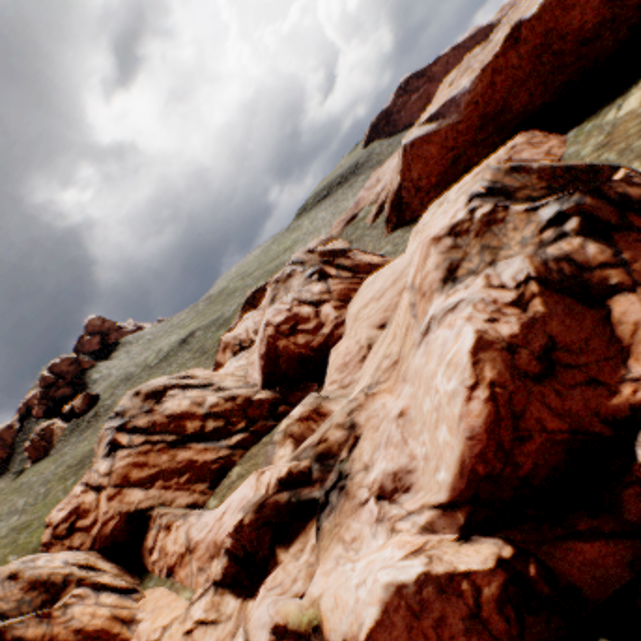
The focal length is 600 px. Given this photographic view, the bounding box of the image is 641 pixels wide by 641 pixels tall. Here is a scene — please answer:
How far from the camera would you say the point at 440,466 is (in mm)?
15837

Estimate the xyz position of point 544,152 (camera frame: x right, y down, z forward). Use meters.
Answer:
(14.62, -10.53, 41.66)

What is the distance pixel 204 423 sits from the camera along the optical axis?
36265 millimetres

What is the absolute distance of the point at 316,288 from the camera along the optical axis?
1649 inches

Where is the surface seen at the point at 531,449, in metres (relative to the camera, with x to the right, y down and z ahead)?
(5.04, 3.15, 14.01)

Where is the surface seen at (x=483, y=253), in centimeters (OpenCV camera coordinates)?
(517, -197, 1976)

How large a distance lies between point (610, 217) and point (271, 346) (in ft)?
76.1

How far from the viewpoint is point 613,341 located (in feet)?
51.1

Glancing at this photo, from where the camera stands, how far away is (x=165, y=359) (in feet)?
248

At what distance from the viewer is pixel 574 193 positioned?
19.2 m

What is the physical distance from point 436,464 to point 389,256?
3605cm

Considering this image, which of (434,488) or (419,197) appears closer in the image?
(434,488)

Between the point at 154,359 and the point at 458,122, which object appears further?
the point at 154,359

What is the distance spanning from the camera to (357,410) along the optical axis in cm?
2332

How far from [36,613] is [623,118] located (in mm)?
41727

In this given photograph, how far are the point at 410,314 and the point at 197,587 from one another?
15255 millimetres

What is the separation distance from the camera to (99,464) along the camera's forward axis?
118 feet

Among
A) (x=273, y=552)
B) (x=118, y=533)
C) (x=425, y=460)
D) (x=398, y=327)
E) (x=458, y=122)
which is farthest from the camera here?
(x=458, y=122)

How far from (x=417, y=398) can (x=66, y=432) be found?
6793 cm

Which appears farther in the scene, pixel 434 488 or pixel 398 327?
pixel 398 327

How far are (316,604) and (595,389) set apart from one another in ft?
32.5

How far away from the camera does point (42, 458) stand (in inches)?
2962

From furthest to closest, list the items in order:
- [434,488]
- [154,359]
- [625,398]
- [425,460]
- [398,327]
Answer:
1. [154,359]
2. [398,327]
3. [425,460]
4. [434,488]
5. [625,398]
